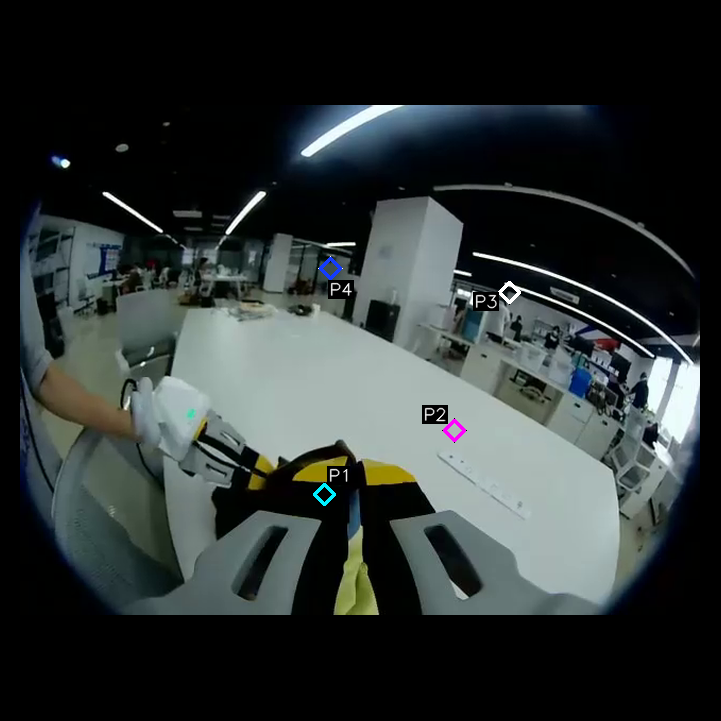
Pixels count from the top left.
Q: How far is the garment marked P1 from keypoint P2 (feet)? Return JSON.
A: {"result_ft": 2.1}
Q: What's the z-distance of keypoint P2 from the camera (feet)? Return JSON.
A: {"result_ft": 2.0}
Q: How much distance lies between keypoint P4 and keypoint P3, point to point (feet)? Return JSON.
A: {"result_ft": 17.4}
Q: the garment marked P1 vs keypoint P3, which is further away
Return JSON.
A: {"result": "keypoint P3"}
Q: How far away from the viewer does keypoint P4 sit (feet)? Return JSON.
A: {"result_ft": 20.5}
